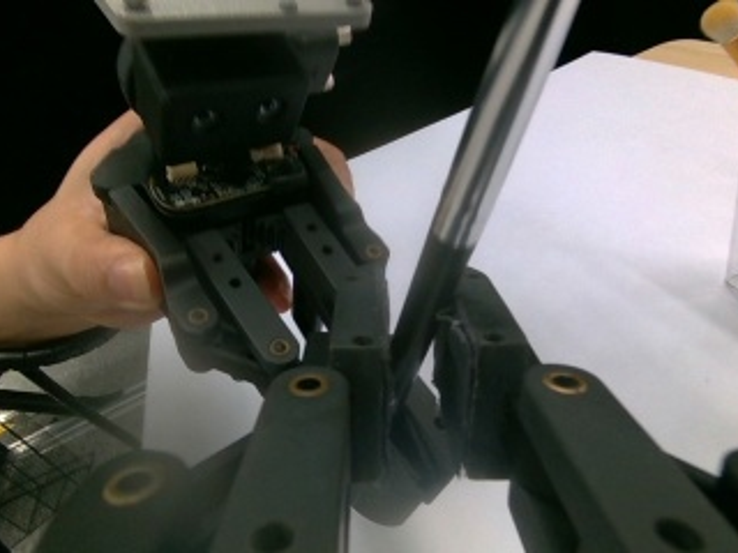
How far is it from the spot at pixel (139, 144) over to the spot at pixel (483, 367) (inches)? Answer: 5.2
Please verify whether the lens is less than 2 inches from the spot at pixel (483, 367). Answer: no
For this image, determine the depth of the spot at pixel (499, 379). Answer in inches. Answer: 2.9
what is distance of the spot at pixel (397, 224) to the camera
Answer in inches. Answer: 15.0
Is the camera closer to the spot at pixel (139, 144) than to the spot at pixel (383, 91)? Answer: yes
Work out whether the spot at pixel (132, 420) or the spot at pixel (3, 358) is the more distant one. Answer: spot at pixel (132, 420)
